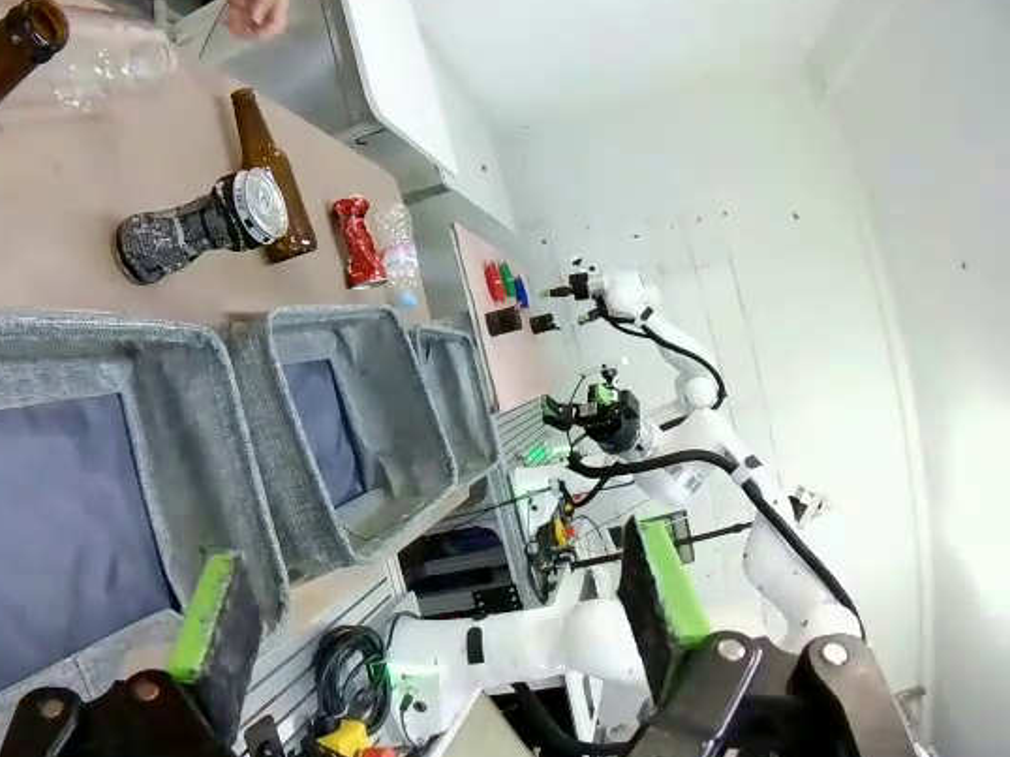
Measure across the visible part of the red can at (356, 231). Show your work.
True span ≈ 12.5 cm
Opposite edges: (348, 197), (369, 287)
Span in pixels = sqrt((369 - 348)^2 + (287 - 197)^2) = 92 px
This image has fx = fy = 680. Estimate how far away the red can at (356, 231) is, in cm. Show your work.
Depth = focal length * true span / span in pixels = 680 * 12.5 / 92 = 92.4 cm
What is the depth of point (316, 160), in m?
0.897
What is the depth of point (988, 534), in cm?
219.4
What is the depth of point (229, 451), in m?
0.466
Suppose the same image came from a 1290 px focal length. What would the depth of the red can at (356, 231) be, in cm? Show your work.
Depth = focal length * true span / span in pixels = 1290 * 12.5 / 92 = 175.3 cm
